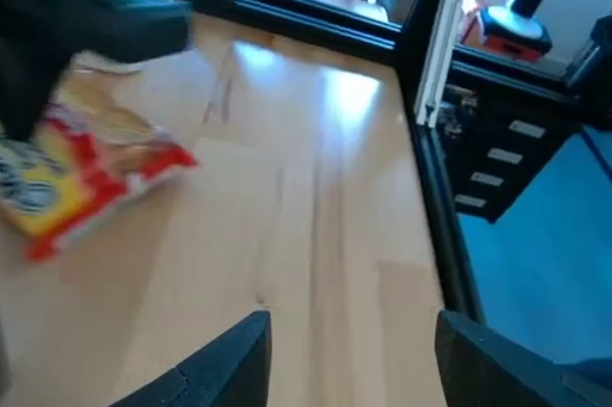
| TCP correction for the snack bag located at (58, 180) | 16.0 cm left / 0.2 cm up |
| remaining gripper advance to the snack bag located at (58, 180) | 16.8 cm |
